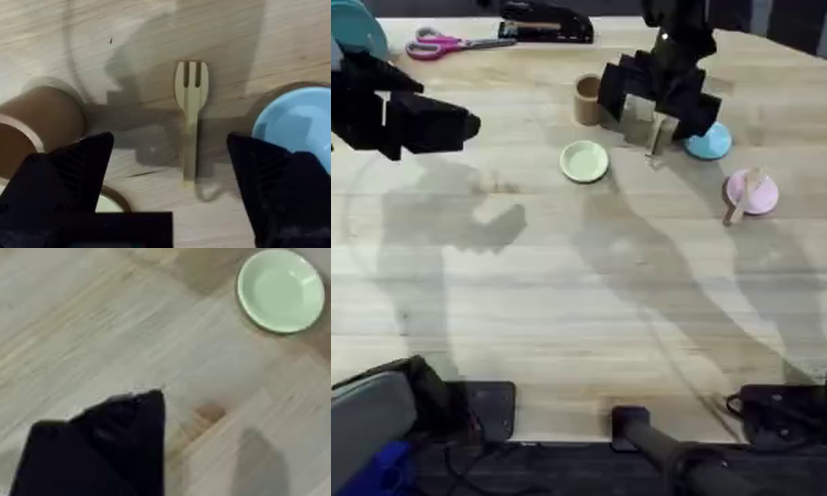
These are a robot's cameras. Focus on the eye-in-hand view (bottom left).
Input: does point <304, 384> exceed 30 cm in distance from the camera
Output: Yes.
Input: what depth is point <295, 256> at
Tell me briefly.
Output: Looks like 43.6 cm.
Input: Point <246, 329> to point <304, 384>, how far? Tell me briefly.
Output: approx 6.8 cm
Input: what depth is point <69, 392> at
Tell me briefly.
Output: 38.5 cm or so.
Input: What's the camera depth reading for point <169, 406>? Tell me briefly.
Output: Close to 39.3 cm.
